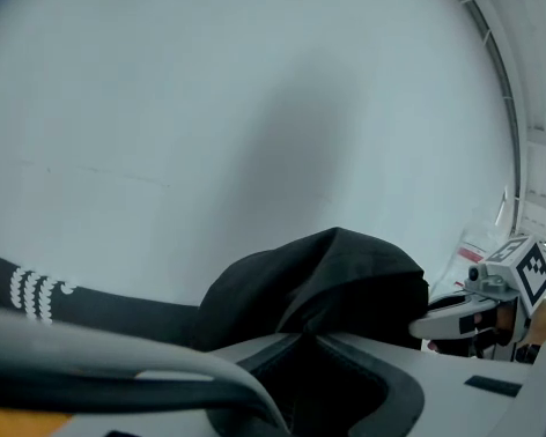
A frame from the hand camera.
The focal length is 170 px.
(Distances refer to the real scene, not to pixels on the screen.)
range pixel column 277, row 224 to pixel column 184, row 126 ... 29.5 centimeters
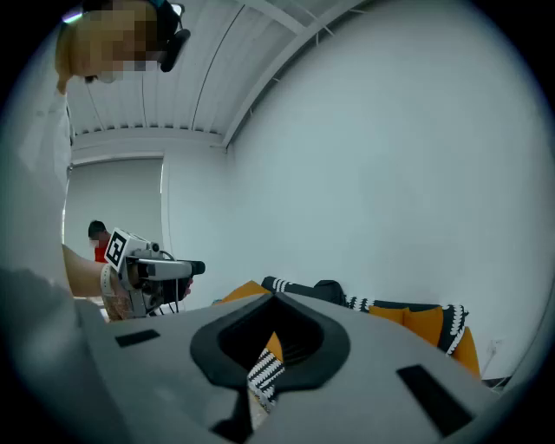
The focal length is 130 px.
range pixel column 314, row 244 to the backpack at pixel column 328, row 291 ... 32.1 centimeters
